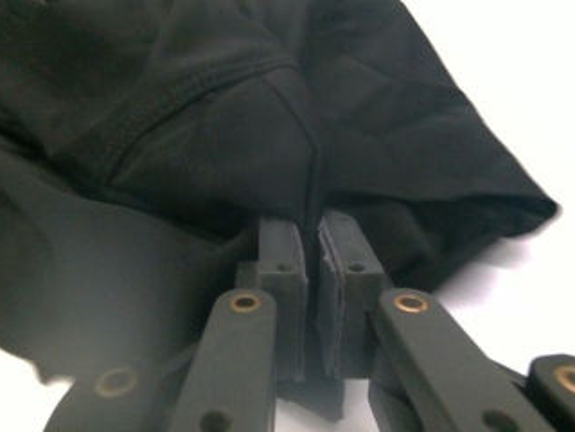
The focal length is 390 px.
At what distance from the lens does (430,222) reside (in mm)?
111

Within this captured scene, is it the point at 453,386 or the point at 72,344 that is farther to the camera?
the point at 72,344

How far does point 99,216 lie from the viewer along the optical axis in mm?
119

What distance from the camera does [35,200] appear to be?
0.411ft

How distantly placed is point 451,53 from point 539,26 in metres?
0.043

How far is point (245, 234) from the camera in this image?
11.4cm

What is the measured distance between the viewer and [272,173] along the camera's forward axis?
108 millimetres

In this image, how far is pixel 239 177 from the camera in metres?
0.107

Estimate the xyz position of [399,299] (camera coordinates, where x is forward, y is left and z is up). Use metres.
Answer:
(0.068, -0.019, -0.014)

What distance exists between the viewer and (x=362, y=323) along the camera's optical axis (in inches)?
2.92

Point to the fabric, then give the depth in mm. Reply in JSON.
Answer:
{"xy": [185, 135], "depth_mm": 114}

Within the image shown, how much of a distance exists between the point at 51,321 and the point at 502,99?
0.189m

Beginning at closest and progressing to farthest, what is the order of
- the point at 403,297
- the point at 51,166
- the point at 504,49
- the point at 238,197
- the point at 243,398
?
the point at 243,398 → the point at 403,297 → the point at 238,197 → the point at 51,166 → the point at 504,49

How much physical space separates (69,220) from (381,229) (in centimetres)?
9.5

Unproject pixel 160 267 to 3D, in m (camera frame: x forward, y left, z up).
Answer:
(0.113, 0.037, -0.015)

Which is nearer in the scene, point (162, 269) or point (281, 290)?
point (281, 290)

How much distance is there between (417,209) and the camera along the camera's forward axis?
0.365ft

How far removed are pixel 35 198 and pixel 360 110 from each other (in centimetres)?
11.5
